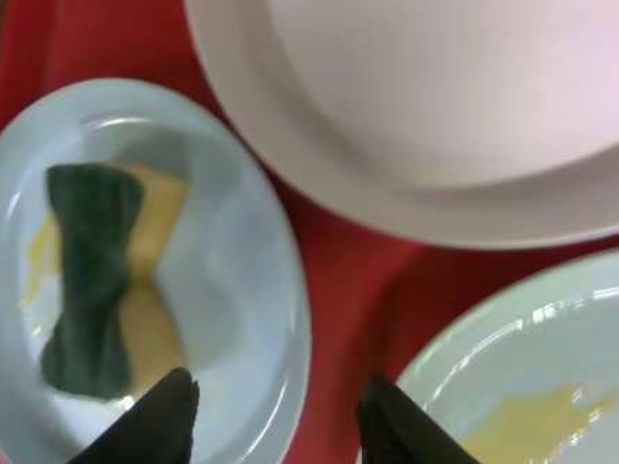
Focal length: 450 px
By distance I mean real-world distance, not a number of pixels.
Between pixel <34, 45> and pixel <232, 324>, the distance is 17 cm.
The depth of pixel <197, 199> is 19 cm.
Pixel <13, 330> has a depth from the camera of 22 cm.
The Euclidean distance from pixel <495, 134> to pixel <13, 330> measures 24 cm.
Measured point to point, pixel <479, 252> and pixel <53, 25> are 22 cm apart.
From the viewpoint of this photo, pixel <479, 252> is 15 cm away.
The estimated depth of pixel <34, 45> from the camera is 21 cm.
